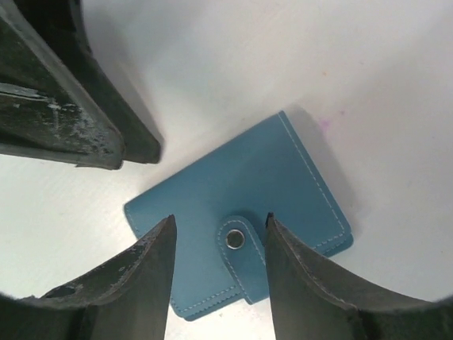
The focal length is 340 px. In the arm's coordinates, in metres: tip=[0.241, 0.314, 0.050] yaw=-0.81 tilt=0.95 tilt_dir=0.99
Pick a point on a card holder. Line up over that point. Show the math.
Card holder: at (254, 179)
Where the gripper would land: (235, 222)
Offset right in the image: about 0.009 m
Offset up in the image: about 0.022 m
Image right, in the arm's axes = (cos(yaw), sin(yaw)) = (cos(-0.81), sin(-0.81)) = (0.689, -0.724)
Image up, in the arm's axes = (-sin(yaw), cos(yaw)) = (0.724, 0.689)
Move = offset right * image right + offset up * image up = 0.009 * (0.689, -0.724) + 0.022 * (0.724, 0.689) = (0.022, 0.009) m
New position = tip + move = (0.241, 0.314) + (0.022, 0.009) = (0.263, 0.323) m
Length of the move = sqrt(0.022^2 + 0.009^2) = 0.024 m
Lined up to begin with (within 0.02 m)? 0.024 >= 0.02, so no
